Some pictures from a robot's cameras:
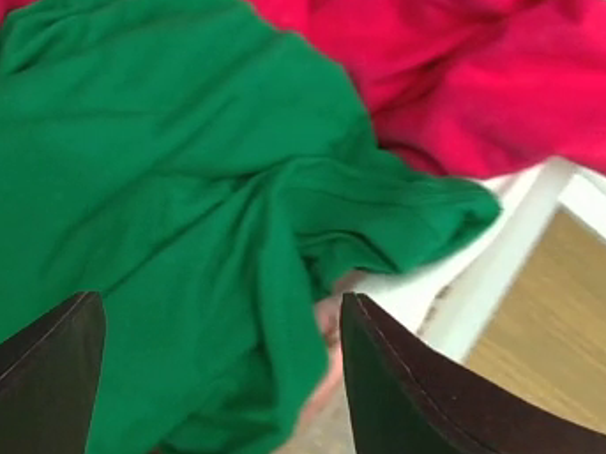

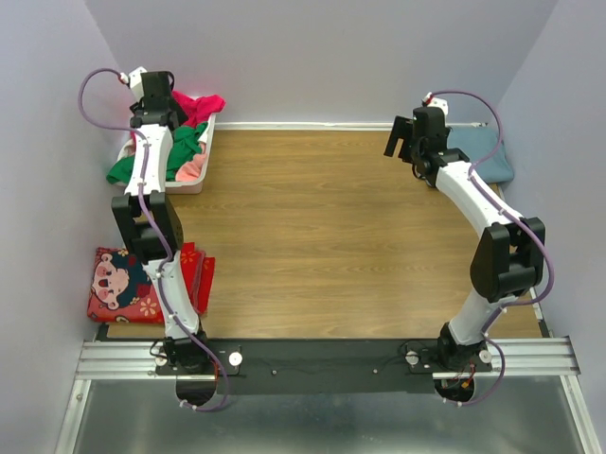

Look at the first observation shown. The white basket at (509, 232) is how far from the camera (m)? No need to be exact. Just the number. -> 0.27
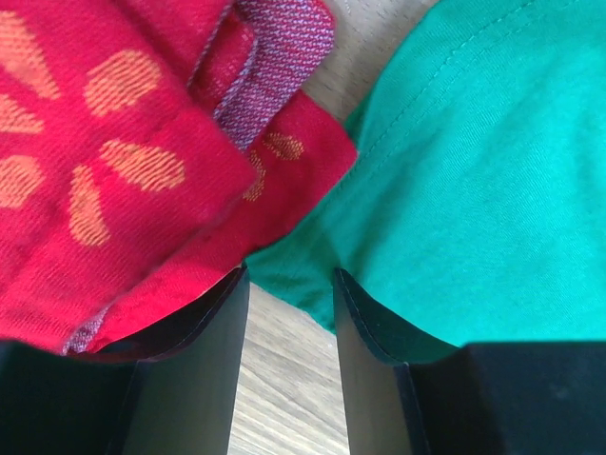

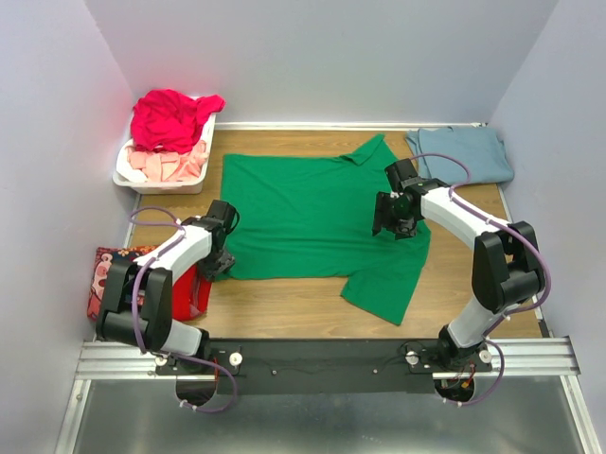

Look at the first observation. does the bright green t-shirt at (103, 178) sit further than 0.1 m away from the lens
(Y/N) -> Y
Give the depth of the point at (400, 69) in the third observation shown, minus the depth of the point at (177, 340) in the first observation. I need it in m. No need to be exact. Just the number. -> -0.13
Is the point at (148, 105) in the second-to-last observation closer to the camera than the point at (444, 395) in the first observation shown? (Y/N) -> Y
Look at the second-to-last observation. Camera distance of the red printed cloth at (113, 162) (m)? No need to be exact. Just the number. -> 0.07
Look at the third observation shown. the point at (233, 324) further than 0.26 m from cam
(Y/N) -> N
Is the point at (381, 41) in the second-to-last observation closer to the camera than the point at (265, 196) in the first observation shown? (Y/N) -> Y
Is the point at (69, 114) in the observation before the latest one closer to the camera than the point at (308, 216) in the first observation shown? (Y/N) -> Y
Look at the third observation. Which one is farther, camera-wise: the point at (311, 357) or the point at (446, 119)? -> point at (311, 357)
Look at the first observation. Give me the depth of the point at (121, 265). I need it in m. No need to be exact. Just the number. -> 0.23
